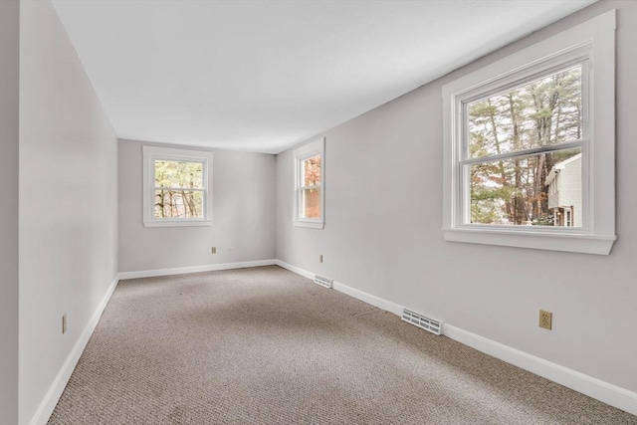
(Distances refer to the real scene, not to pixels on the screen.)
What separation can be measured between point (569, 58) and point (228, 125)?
3593mm

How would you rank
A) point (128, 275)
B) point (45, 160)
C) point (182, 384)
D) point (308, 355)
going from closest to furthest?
point (45, 160) < point (182, 384) < point (308, 355) < point (128, 275)

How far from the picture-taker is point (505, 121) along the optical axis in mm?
2334

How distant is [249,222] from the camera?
231 inches

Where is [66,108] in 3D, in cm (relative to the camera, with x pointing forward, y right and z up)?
(198, -162, 67)

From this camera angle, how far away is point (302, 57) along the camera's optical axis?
7.80ft

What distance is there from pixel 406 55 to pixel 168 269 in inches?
187

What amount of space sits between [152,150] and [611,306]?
5666mm

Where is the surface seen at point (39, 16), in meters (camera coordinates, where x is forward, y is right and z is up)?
(1.54, -1.40, 0.99)

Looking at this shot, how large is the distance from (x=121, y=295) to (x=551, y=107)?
4.79 m

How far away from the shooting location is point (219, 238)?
18.3ft

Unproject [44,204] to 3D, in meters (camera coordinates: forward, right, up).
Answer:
(1.57, -1.40, 0.04)

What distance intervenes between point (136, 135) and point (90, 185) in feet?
7.61

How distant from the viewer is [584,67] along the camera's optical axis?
73.6 inches

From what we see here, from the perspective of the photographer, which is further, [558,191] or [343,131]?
[343,131]

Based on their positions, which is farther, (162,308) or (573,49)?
(162,308)

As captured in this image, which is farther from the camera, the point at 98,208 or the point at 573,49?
the point at 98,208

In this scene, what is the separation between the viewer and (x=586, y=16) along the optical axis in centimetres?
180

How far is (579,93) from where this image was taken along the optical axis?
6.23ft

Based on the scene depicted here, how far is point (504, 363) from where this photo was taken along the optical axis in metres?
2.16

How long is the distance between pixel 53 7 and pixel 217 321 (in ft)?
8.55

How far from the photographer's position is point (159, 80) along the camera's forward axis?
2744 millimetres

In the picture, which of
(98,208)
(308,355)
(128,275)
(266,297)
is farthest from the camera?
(128,275)
